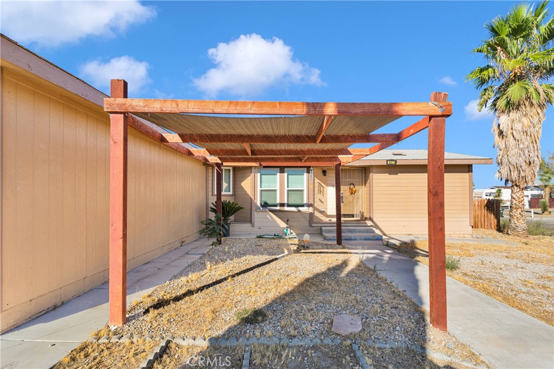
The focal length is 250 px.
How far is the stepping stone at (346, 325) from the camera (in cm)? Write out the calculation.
Opposite edges: (331, 326), (362, 326)
Physical size ≈ 33.7 cm
Size in pixels = 362 - 331 = 31 px
Depth = focal length · physical size / size in pixels = 250 · 33.7 / 31 = 271.8 cm
